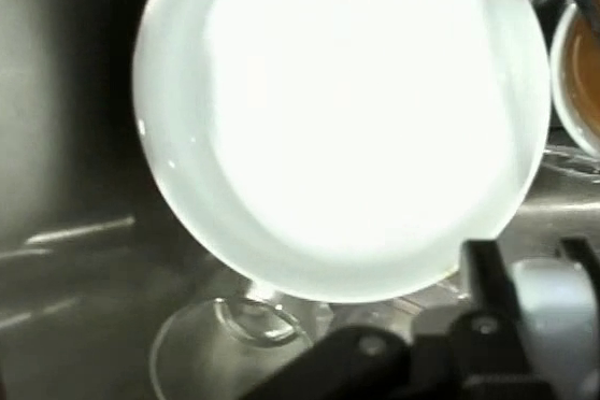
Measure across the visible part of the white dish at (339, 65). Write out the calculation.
Actual span ≈ 15.9 cm
Opposite edges: (133, 89), (546, 89)
Apparent span = 546 - 133 = 413 px
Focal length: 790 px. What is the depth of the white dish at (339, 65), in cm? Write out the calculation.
Depth = focal length × actual span / apparent span = 790 × 15.9 / 413 = 30.4 cm
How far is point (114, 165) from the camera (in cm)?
31.3
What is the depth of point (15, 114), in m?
0.255
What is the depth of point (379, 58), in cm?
30.0
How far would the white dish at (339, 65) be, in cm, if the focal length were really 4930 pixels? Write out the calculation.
Depth = focal length × actual span / apparent span = 4930 × 15.9 / 413 = 189.8 cm
